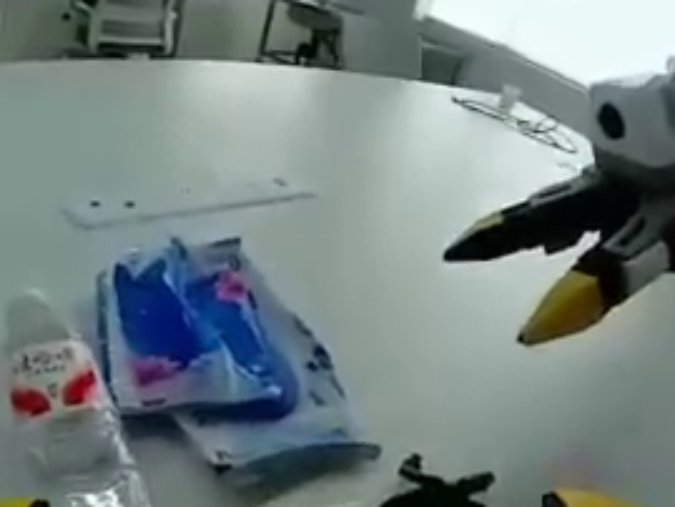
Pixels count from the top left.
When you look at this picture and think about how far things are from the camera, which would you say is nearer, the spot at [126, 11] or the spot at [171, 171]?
spot at [171, 171]

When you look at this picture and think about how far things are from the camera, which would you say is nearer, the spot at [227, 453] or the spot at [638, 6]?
spot at [227, 453]

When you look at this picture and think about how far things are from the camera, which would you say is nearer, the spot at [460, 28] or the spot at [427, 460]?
spot at [427, 460]

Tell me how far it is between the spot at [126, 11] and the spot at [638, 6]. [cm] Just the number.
266.0

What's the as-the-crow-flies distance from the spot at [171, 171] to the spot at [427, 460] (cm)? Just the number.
42.0

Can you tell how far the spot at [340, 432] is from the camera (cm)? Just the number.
31.4

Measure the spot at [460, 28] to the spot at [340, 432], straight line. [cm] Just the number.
280.2

